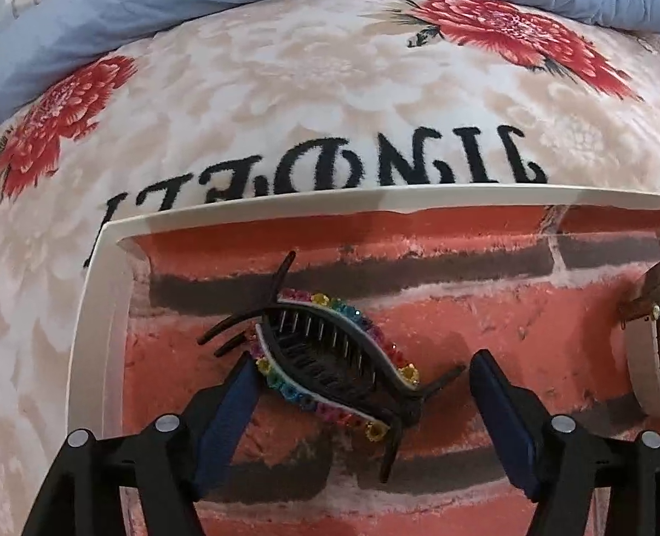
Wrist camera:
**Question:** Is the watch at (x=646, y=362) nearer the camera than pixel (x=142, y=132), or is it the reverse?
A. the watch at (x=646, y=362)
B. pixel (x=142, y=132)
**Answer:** A. the watch at (x=646, y=362)

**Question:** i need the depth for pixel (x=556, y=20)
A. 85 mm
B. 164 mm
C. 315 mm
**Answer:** C. 315 mm

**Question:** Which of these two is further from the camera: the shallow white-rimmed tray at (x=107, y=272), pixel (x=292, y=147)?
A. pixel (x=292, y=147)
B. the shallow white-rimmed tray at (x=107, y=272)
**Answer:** A. pixel (x=292, y=147)

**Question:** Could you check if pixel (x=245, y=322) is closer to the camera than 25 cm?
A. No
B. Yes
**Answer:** B. Yes

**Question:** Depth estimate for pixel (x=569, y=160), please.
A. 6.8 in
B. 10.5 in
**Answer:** A. 6.8 in

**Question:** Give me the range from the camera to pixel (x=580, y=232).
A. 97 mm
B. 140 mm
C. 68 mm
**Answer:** B. 140 mm

